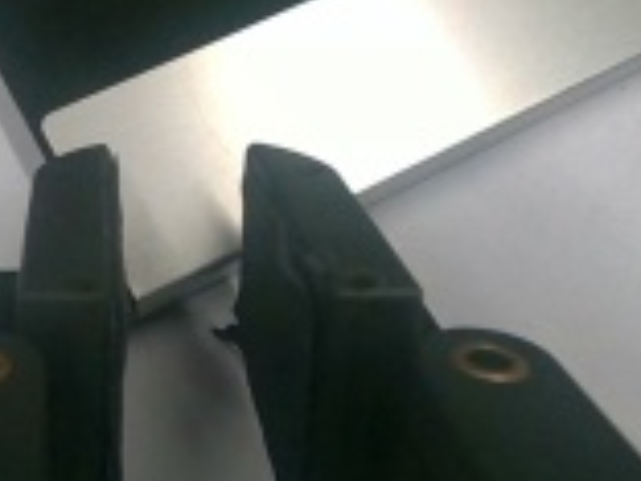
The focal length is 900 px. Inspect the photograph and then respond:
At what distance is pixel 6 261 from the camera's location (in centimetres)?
11.0

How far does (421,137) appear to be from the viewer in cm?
12.2

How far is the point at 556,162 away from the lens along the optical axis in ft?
0.434

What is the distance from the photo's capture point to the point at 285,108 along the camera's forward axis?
4.28 inches

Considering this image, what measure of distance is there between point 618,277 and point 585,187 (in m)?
0.013

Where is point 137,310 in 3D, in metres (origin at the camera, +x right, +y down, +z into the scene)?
(-0.019, 0.008, 0.095)

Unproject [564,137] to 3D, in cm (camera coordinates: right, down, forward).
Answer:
(3.3, -1.5, 13.4)

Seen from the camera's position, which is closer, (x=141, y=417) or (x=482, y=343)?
(x=482, y=343)

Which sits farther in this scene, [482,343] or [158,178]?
[158,178]

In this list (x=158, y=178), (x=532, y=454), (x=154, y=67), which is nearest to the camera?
(x=532, y=454)

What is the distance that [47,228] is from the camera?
0.074m

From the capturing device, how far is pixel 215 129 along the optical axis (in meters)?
0.106

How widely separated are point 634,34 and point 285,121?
0.206 feet

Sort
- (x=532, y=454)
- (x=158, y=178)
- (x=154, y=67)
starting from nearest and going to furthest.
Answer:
(x=532, y=454), (x=158, y=178), (x=154, y=67)

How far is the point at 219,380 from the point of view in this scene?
0.103 meters

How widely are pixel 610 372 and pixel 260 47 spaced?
5.8cm

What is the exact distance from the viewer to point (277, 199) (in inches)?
3.33

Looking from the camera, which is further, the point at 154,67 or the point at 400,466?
the point at 154,67

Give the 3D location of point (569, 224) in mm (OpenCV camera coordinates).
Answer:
(31, -3, 129)

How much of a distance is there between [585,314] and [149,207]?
5.8 centimetres

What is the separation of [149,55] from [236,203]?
33mm

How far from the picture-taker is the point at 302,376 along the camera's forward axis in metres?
0.074
